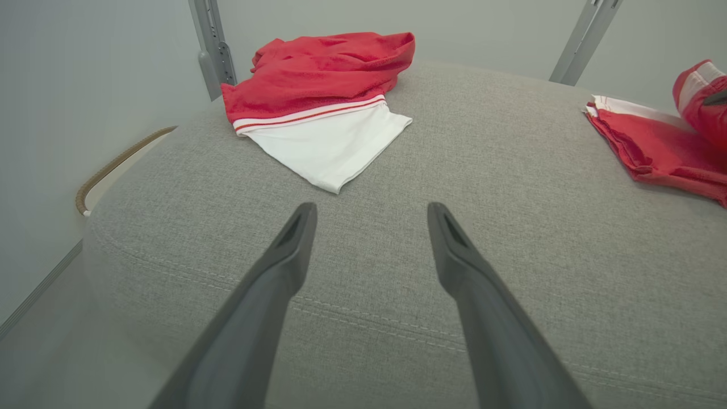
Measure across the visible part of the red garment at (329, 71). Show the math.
True size ≈ 22.4 cm
Edges: (222, 92), (413, 55)
Size in the image = √((413 − 222)² + (92 − 55)²) = 195 px
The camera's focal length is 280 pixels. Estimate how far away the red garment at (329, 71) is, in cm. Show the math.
Depth = focal length × true size ÷ size in the image = 280 × 22.4 ÷ 195 = 32.2 cm
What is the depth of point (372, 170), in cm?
25.1
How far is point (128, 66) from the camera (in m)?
0.534
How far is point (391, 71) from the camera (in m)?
0.335
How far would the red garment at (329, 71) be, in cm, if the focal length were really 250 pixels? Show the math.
Depth = focal length × true size ÷ size in the image = 250 × 22.4 ÷ 195 = 28.7 cm
